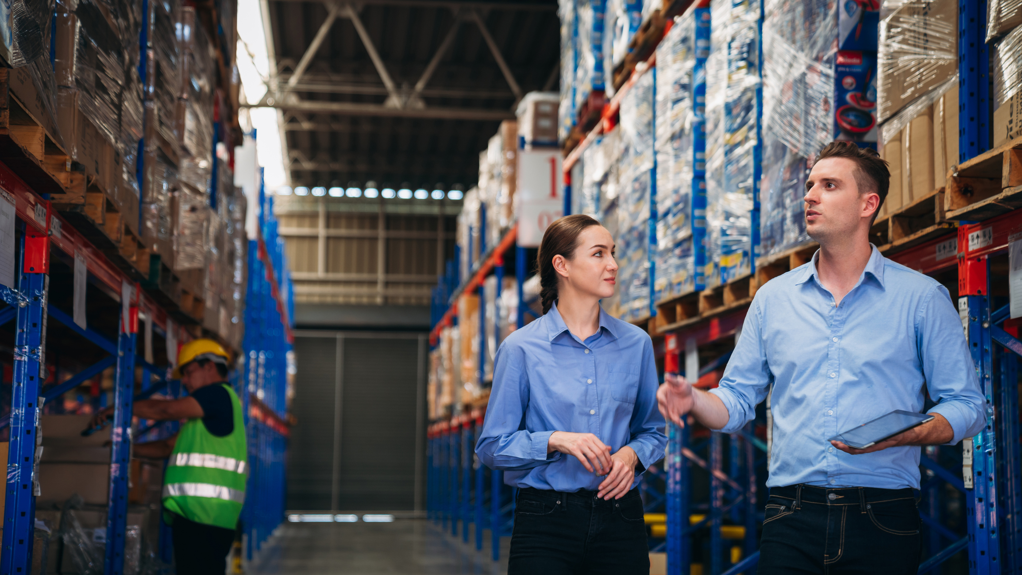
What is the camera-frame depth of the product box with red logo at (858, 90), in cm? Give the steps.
Edges: (855, 50), (855, 142)
Physical size parallel to the image plane ≈ 36.4 cm
Apparent size = 142 - 50 = 92 px
Focal length ≈ 990 px
Distance from the camera = focal length · physical size / apparent size = 990 · 36.4 / 92 = 391.7 cm
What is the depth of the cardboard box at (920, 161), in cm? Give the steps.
Edges: (928, 106), (904, 204)
Physical size parallel to the image plane ≈ 35.1 cm
Apparent size = √((928 - 904)² + (204 - 106)²) = 101 px
Distance from the camera = focal length · physical size / apparent size = 990 · 35.1 / 101 = 344.0 cm
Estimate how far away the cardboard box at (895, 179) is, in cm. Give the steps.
Edges: (892, 137), (893, 212)
Physical size parallel to the image plane ≈ 27.3 cm
Apparent size = √((893 - 892)² + (212 - 137)²) = 75 px
Distance from the camera = focal length · physical size / apparent size = 990 · 27.3 / 75 = 360.4 cm
